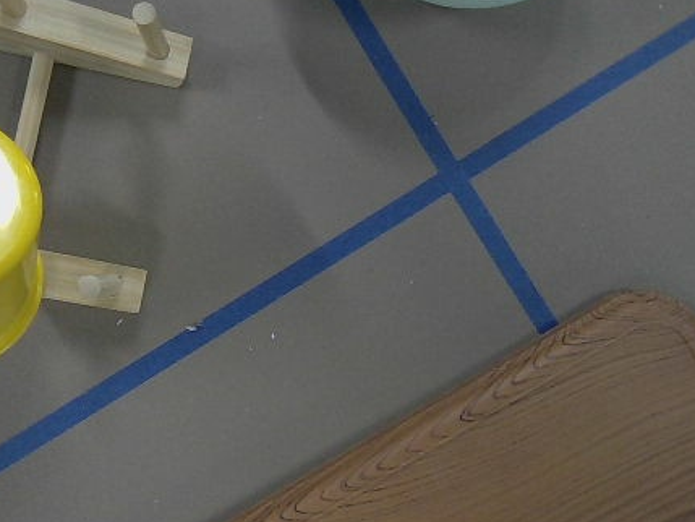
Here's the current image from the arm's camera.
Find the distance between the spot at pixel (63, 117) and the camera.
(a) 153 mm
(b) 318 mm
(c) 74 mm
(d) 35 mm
b

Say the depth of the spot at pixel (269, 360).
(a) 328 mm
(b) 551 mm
a

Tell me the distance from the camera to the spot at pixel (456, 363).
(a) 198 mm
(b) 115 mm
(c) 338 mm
c

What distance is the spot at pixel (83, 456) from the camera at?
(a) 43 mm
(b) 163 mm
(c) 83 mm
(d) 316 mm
d

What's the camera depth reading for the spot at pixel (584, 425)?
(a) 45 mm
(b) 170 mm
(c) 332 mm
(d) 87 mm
c

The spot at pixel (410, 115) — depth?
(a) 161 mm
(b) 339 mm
b

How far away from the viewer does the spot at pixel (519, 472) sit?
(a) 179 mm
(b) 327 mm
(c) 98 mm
b

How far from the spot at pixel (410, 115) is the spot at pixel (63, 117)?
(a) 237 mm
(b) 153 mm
b

